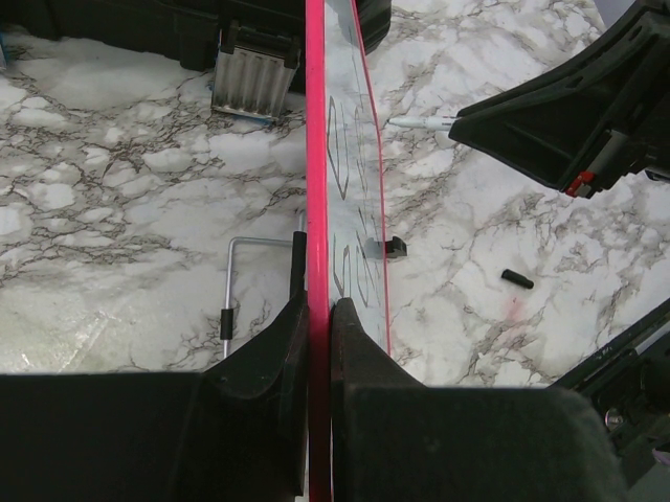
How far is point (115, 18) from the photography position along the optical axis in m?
0.326

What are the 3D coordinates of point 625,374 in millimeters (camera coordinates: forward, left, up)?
(513, -364, -151)

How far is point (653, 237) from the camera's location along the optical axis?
600mm

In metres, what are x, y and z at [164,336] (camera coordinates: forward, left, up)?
(0.335, 0.142, -0.066)

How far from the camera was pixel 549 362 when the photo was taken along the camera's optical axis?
1.569 ft

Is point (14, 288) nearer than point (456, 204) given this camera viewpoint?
Yes

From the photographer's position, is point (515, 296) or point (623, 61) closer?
point (623, 61)

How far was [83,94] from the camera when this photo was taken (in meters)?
0.348

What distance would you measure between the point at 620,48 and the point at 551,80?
0.044 m

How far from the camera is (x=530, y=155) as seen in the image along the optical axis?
26.5 centimetres

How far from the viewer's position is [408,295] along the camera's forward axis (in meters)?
0.427

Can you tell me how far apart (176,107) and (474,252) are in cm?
34.7

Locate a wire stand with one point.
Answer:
(227, 322)

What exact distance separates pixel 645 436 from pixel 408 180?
1.422ft

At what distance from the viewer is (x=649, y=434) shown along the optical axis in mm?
504

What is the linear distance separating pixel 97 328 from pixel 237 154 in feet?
0.632

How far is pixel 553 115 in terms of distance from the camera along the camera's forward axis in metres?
0.245

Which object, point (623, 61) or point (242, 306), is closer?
point (623, 61)
